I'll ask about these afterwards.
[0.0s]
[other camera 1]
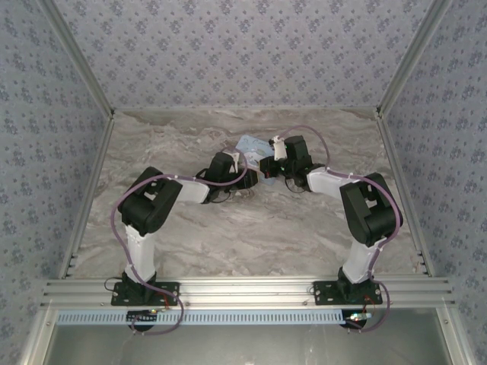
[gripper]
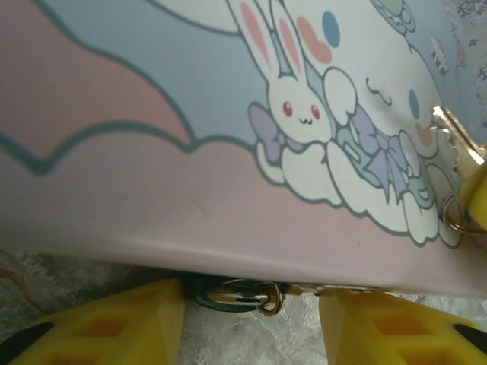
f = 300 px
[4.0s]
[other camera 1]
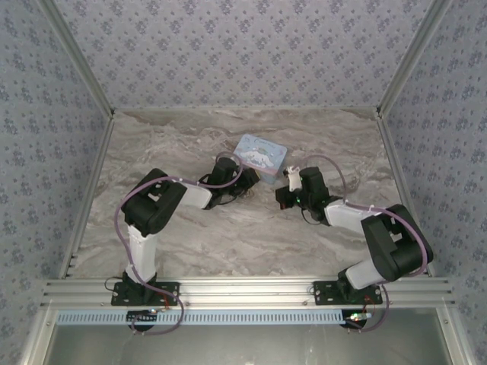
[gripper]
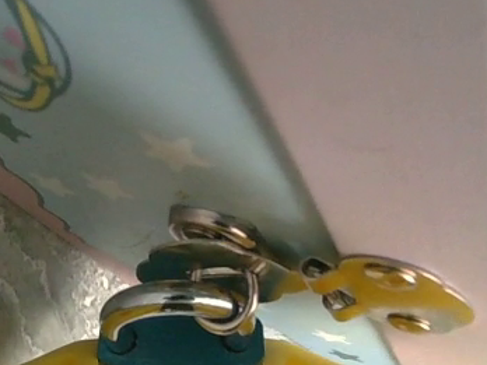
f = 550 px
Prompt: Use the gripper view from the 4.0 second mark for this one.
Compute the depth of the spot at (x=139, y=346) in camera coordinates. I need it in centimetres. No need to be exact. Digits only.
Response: 8

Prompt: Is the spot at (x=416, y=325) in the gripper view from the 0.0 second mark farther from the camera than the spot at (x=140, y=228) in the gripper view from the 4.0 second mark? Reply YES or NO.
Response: NO.

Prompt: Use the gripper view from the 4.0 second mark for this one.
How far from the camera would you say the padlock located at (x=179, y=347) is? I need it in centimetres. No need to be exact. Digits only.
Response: 8

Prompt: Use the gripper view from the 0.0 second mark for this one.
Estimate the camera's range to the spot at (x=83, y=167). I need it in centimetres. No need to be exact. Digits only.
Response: 4

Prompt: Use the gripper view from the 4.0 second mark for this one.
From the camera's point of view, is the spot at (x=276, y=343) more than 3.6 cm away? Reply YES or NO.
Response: YES.

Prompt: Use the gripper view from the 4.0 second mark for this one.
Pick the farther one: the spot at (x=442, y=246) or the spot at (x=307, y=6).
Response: spot at (x=442, y=246)

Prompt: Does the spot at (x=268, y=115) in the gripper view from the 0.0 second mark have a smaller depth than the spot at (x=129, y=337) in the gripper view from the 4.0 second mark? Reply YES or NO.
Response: YES.

